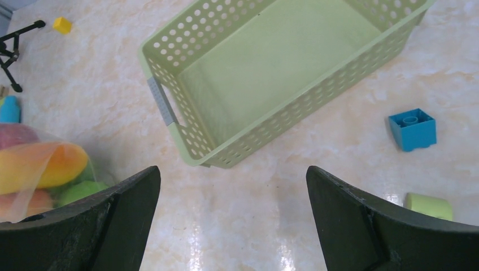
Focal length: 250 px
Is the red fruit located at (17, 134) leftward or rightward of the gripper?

left

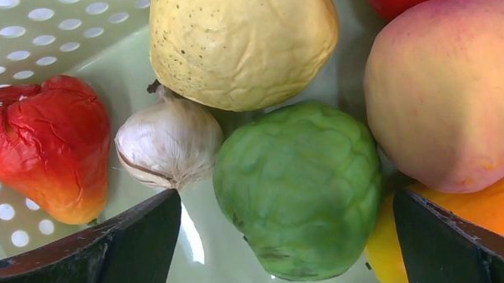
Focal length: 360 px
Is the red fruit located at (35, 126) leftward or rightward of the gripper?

left

